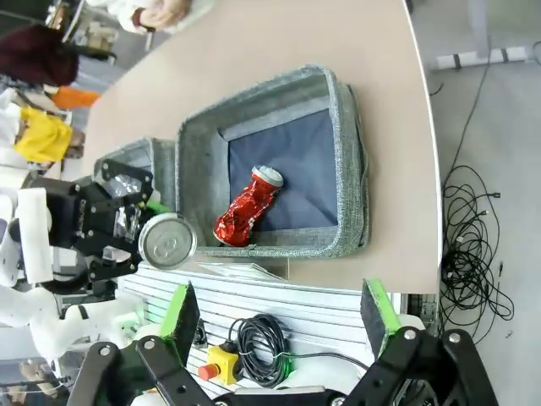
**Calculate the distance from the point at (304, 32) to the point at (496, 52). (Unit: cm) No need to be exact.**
96 centimetres

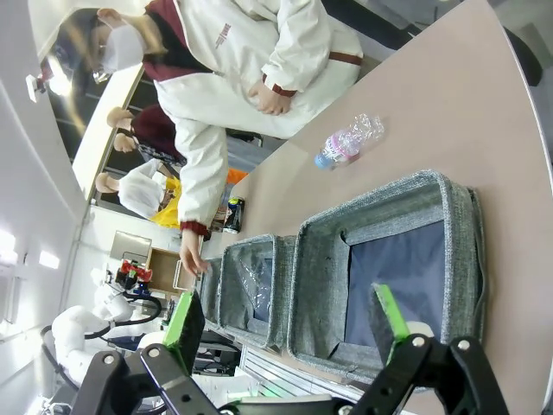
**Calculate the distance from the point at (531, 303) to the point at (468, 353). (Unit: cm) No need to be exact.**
24 centimetres

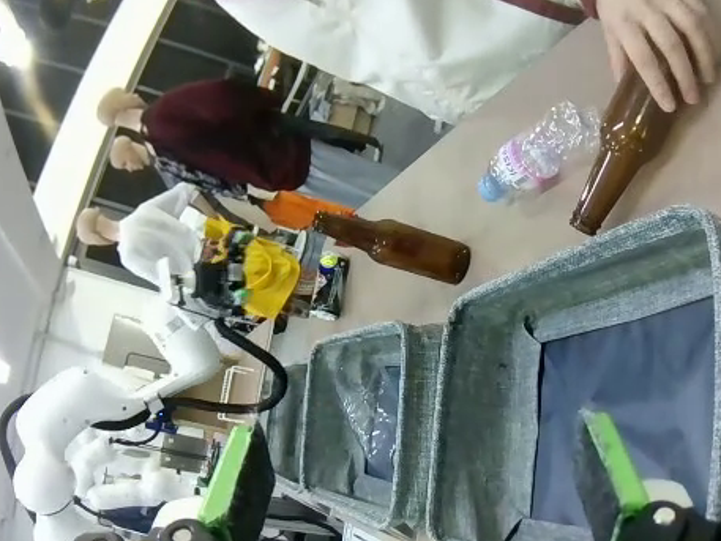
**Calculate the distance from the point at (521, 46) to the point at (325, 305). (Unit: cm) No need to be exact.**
61 centimetres

